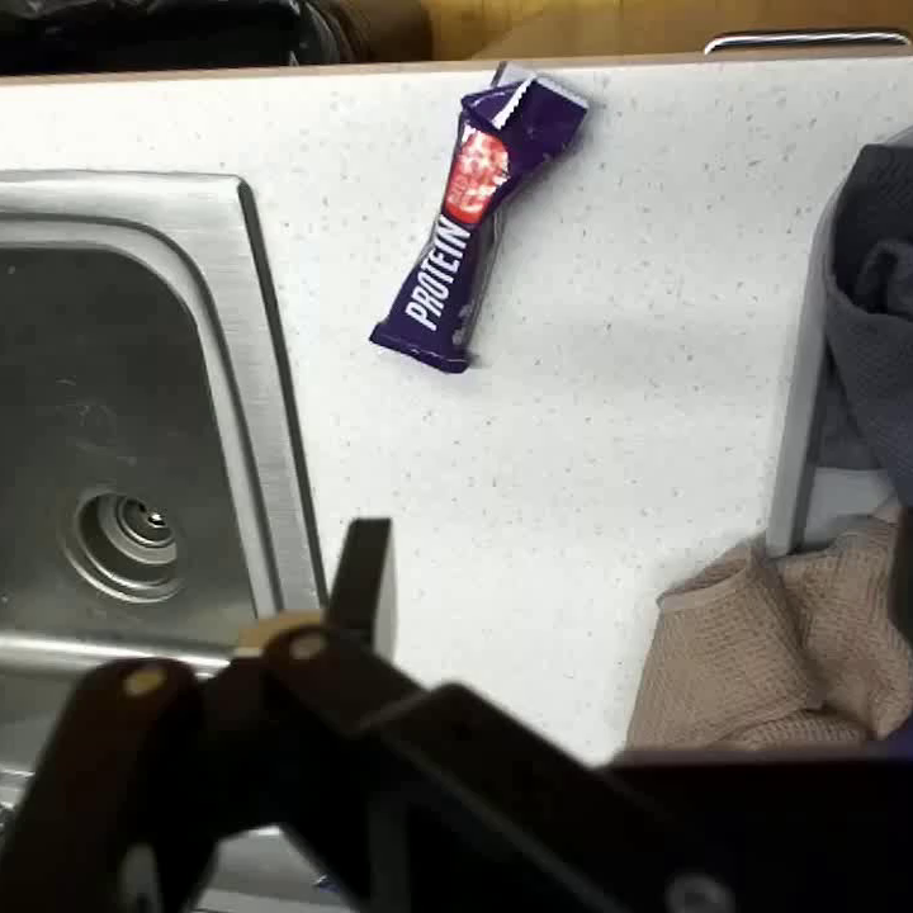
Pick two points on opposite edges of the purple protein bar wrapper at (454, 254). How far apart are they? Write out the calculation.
True size ≈ 14.2 cm
Edge pixels: (406, 355), (540, 76)
Size in pixels = √((540 − 406)² + (355 − 76)²) = 310 px
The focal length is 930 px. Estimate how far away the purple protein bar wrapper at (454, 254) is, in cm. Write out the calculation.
Depth = focal length × true size ÷ size in pixels = 930 × 14.2 ÷ 310 = 42.6 cm
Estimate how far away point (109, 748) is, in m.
0.094
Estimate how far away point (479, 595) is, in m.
0.538
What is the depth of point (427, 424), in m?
0.488
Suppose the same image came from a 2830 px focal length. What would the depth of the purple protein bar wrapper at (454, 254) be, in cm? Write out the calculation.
Depth = focal length × true size ÷ size in pixels = 2830 × 14.2 ÷ 310 = 129.6 cm
